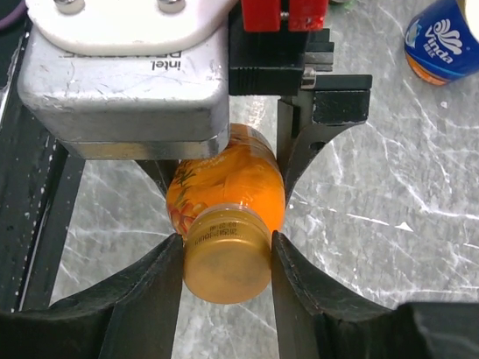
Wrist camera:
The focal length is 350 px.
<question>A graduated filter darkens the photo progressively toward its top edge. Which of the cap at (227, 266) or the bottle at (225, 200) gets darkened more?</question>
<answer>the bottle</answer>
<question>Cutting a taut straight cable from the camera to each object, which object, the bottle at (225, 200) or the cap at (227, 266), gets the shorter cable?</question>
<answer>the cap</answer>
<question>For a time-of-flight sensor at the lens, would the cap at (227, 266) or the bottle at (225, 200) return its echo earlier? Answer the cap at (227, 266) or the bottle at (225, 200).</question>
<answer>the cap</answer>
